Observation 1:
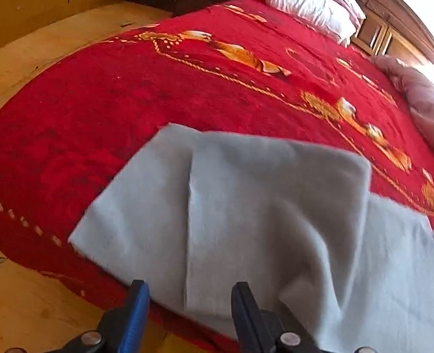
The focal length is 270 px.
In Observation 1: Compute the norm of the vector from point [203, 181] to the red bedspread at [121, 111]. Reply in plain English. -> As the crow flies, point [203, 181] to the red bedspread at [121, 111] is 10.5 cm.
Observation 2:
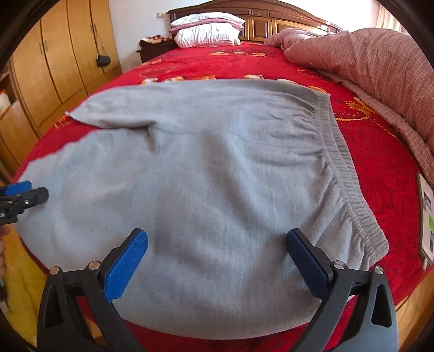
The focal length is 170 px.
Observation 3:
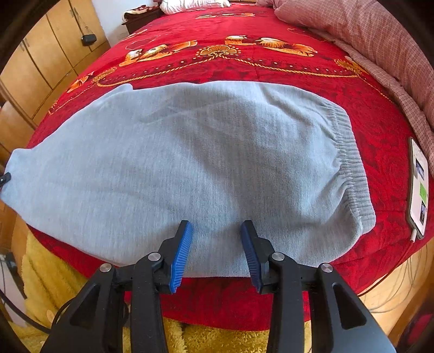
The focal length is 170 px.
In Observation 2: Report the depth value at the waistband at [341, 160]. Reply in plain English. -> Along the camera's viewing axis, the waistband at [341, 160] is 13.9 cm out.
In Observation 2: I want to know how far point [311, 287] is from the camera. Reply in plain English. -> Seen from the camera, point [311, 287] lies at a depth of 6.3 cm.
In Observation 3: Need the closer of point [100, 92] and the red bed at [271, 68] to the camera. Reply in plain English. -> Point [100, 92] and the red bed at [271, 68] differ in depth, and the closer of them is the red bed at [271, 68].
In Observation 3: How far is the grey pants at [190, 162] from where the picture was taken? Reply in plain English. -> The estimated depth of the grey pants at [190, 162] from the camera is 13.0 cm.
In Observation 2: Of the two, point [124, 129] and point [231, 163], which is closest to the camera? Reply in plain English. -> Weighing point [124, 129] against point [231, 163] for camera distance, the nearer is point [231, 163].
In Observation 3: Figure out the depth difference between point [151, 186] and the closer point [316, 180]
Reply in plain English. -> The camera's distance to point [151, 186] is greater than its distance to point [316, 180] by 3.0 cm.
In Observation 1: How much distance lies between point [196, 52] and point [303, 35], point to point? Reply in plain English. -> The 3D distance between point [196, 52] and point [303, 35] comes to 84.8 cm.
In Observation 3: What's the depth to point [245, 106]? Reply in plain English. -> The depth of point [245, 106] is 12.0 cm.
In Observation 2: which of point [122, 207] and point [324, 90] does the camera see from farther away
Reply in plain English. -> Between point [122, 207] and point [324, 90], the more distant from the lens is point [324, 90].
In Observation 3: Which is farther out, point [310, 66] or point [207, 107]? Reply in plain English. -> From the camera's viewpoint, the farther of point [310, 66] and point [207, 107] is point [310, 66].
